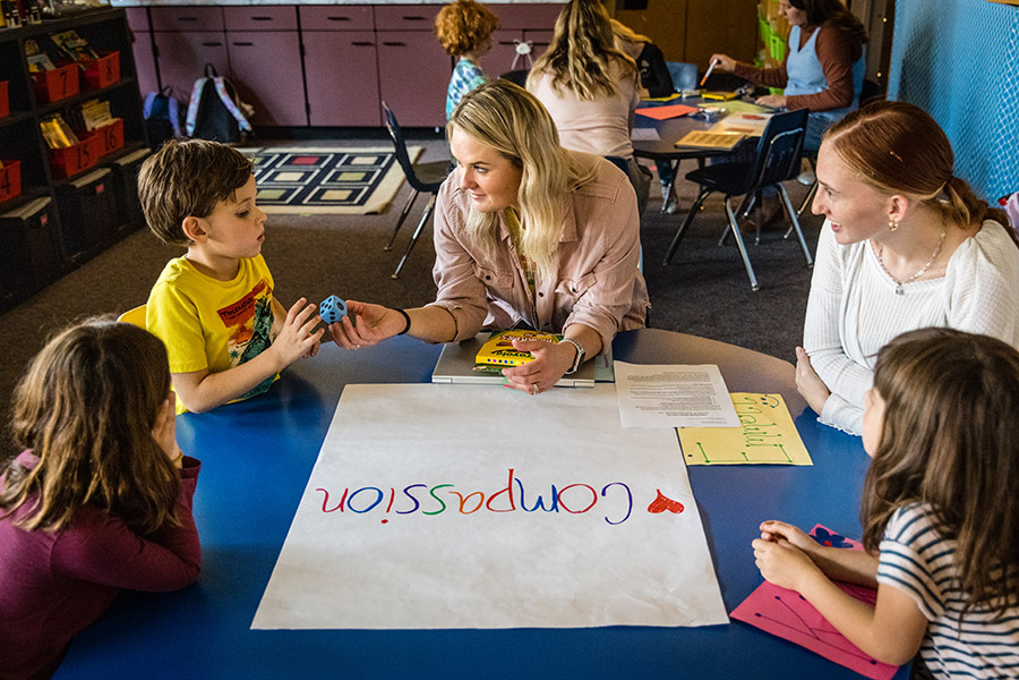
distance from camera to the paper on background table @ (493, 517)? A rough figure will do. 2.1 metres
